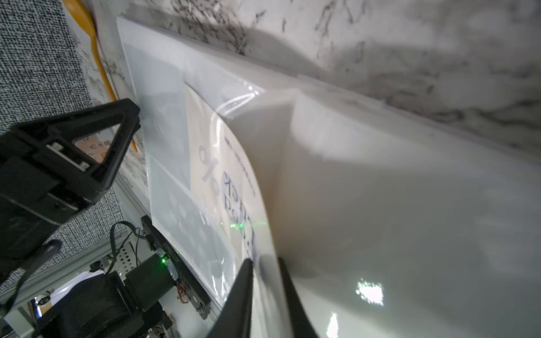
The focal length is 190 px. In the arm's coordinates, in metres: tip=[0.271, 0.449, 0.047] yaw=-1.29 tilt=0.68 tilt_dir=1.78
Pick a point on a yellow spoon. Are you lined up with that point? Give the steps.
Yellow spoon: at (79, 13)
Spot straight below the gripper: (264, 271)
Gap right in the image ≈ -0.273 m
Gap up in the image ≈ 0.141 m
Image right, in the arm's axes = (cos(yaw), sin(yaw)) = (cos(-1.29), sin(-1.29)) = (0.277, -0.961)
Image up, in the arm's axes = (-sin(yaw), cos(yaw)) = (0.961, 0.277)
Move = gap right * image right + gap up * image up = -0.273 * (0.277, -0.961) + 0.141 * (0.961, 0.277) = (0.060, 0.301) m
Target = tip + move = (0.271, 0.449) + (0.060, 0.301) = (0.331, 0.750) m
Length of the move = sqrt(0.060^2 + 0.301^2) = 0.307 m
Lined up (within 0.02 m)? 0.307 >= 0.02, so no
